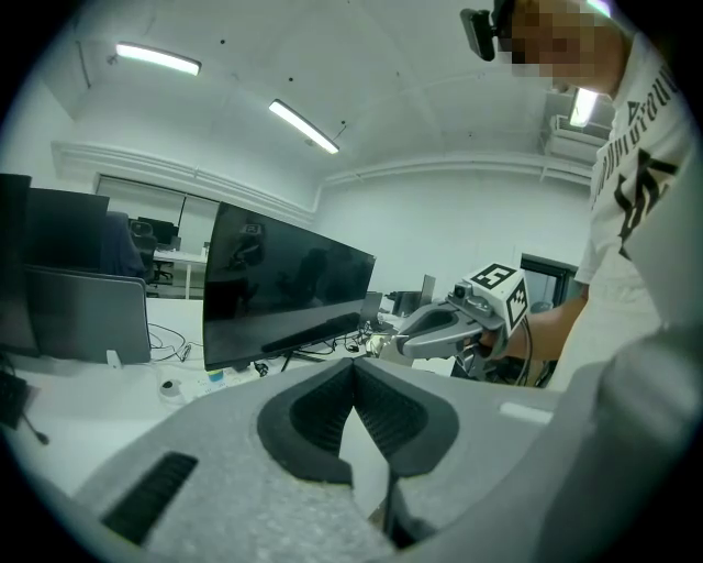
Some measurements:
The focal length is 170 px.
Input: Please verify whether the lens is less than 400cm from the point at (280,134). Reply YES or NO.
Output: YES
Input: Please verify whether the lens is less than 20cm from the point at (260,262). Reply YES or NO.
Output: NO
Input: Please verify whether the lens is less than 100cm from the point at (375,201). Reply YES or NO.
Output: NO
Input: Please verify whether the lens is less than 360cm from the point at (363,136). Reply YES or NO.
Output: YES
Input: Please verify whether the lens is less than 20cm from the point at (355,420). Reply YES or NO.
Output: NO
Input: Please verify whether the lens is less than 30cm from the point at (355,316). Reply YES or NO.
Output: NO
